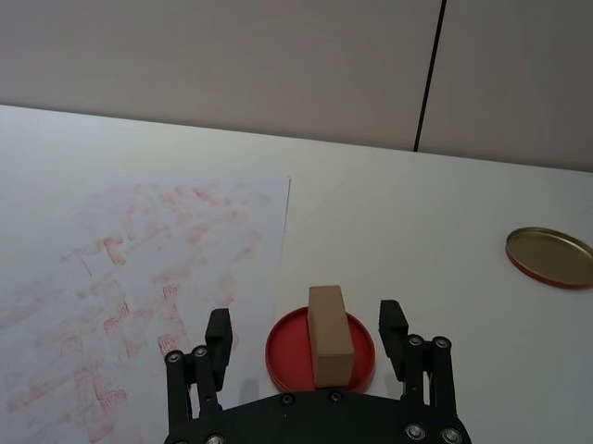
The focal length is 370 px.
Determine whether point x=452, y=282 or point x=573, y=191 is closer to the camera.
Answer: point x=452, y=282
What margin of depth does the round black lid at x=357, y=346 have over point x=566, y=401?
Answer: not in the image
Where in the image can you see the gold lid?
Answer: x=548, y=256
